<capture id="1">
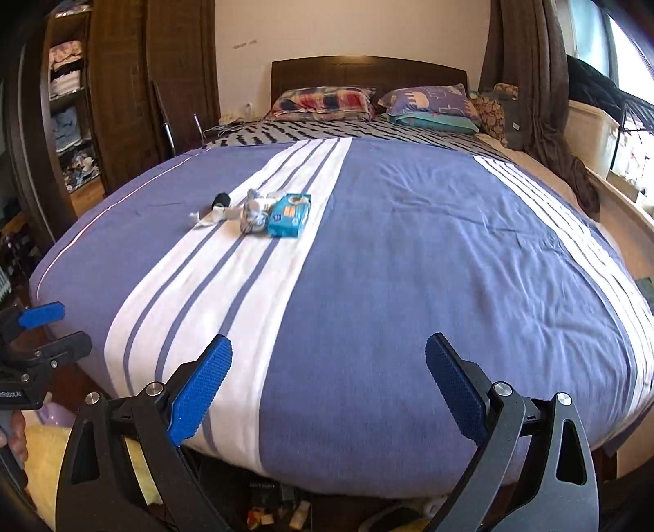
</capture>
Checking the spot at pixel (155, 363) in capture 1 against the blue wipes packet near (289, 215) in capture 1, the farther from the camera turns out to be the blue wipes packet near (289, 215) in capture 1.
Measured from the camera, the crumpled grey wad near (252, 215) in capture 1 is 0.309 m away.
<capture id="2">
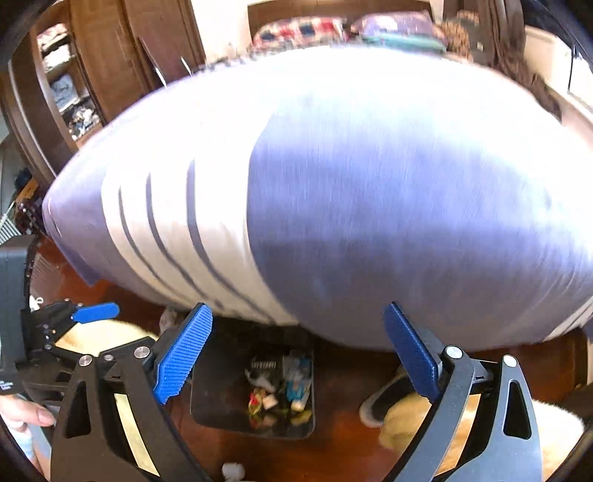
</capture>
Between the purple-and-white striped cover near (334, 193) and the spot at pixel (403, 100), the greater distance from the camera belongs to the spot at pixel (403, 100).
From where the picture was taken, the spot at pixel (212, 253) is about 0.165 m away.
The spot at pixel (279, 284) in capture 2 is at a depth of 0.168 m.
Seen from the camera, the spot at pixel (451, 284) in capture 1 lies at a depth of 0.224 m.
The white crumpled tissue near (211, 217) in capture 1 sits 0.368 m from the camera.
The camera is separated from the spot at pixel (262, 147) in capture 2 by 0.139 m.
